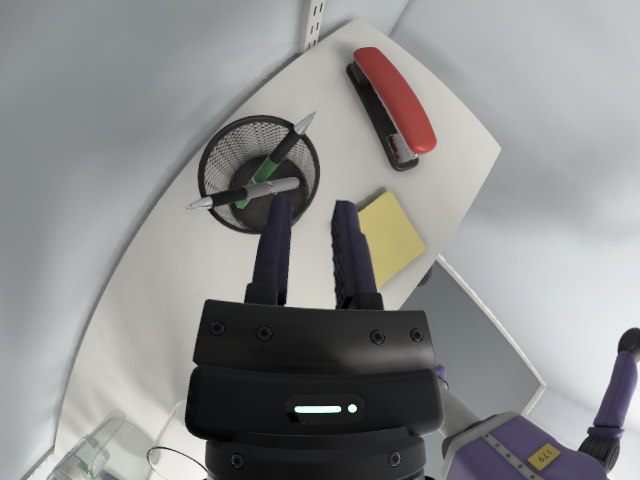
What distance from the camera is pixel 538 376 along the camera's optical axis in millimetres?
1843

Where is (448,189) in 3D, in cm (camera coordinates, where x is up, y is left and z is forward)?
(6.2, -15.8, 27.9)

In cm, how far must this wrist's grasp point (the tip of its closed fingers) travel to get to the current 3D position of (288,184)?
10.1

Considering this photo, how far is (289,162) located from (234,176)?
0.189 feet

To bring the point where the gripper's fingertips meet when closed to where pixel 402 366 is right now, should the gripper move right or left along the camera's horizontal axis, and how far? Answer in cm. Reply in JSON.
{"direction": "right", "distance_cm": 2.7}

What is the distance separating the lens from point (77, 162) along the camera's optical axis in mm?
113

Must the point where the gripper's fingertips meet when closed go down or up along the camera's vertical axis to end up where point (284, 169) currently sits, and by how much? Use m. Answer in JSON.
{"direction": "up", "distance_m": 0.056}

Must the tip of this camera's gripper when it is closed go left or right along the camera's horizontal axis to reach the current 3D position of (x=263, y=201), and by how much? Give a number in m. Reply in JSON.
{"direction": "left", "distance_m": 0.053}

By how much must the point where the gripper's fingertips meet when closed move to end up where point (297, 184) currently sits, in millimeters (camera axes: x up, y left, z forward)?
(37, 18, 108)

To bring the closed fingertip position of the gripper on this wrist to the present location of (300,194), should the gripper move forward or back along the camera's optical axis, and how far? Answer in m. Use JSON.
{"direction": "forward", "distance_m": 0.124}

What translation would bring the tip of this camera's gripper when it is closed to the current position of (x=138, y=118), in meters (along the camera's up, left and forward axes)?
(0.078, 0.137, 0.015)

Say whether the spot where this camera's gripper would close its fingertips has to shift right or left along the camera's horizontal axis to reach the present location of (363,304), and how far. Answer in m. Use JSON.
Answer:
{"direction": "right", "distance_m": 0.019}

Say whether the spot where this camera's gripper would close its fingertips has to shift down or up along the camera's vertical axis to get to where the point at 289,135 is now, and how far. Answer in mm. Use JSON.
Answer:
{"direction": "up", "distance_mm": 51}

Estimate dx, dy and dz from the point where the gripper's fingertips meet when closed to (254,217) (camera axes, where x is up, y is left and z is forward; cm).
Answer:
(0.7, 6.2, 11.9)

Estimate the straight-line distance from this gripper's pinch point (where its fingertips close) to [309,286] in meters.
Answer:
0.145

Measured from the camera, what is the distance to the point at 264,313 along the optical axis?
0.220 ft

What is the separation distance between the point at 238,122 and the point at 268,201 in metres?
0.105

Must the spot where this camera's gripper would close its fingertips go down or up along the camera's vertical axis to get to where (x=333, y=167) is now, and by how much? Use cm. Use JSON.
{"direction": "up", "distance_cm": 6.1}

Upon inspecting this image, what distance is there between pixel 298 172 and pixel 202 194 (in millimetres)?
122

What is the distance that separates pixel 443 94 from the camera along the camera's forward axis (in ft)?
0.912
